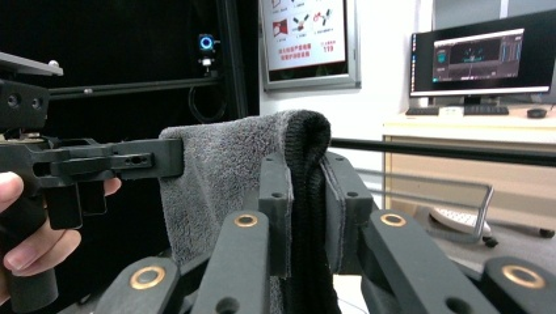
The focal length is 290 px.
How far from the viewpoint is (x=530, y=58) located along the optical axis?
4.280ft

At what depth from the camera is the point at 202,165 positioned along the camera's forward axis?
164 mm

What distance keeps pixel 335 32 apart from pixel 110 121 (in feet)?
3.681

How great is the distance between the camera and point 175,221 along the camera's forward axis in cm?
18.8

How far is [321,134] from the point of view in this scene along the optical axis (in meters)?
0.106

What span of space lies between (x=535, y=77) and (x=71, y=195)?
178.5 cm

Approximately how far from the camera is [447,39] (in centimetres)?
149.2

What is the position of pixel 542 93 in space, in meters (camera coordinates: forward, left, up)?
(1.313, -1.227, 0.294)

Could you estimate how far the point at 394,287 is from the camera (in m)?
0.056

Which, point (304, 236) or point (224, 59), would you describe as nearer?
point (304, 236)

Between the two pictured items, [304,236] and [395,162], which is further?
[395,162]

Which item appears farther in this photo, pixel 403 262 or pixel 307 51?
pixel 307 51

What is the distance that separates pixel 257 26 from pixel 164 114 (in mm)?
657

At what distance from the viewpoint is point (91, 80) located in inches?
44.36

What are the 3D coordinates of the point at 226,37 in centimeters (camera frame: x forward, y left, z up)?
(147.5, 26.6, 62.2)

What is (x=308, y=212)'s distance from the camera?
0.306 ft

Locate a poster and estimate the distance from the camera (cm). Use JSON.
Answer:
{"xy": [308, 35], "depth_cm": 150.4}

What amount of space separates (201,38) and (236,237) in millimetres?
1596
